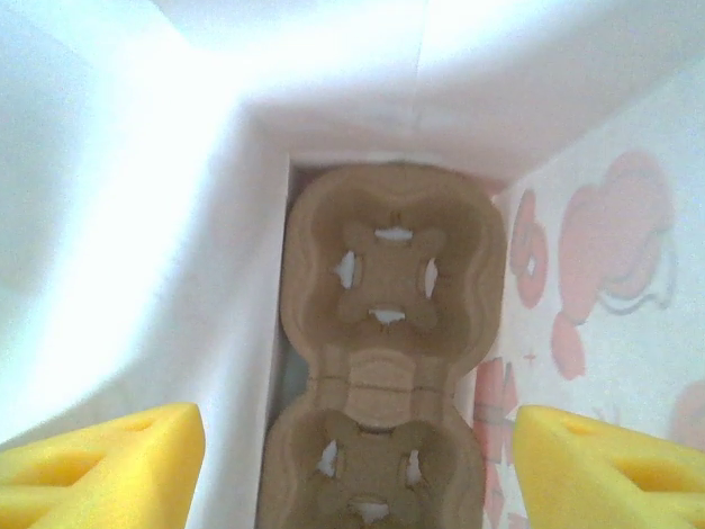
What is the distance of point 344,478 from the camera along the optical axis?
0.831ft

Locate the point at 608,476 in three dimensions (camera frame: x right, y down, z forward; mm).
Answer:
(37, 31, 62)

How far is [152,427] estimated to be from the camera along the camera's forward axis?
0.078m

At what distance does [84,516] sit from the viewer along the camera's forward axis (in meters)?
0.056

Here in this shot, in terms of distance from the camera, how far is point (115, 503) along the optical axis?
6.2 centimetres

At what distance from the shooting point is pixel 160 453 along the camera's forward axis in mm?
75

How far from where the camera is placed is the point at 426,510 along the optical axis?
22.6 cm

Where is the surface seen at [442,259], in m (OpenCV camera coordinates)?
(0.050, -0.003, 0.243)

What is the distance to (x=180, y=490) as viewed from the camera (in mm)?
84

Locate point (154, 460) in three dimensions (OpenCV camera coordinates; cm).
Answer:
(-3.4, 3.3, 7.3)

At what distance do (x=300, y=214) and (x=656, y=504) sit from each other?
6.80 inches

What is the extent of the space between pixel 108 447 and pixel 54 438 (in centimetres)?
1.0

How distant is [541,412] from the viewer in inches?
3.28

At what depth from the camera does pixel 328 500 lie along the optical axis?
25.1cm

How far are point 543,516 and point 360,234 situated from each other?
18.3 centimetres

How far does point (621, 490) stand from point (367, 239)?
0.200 m
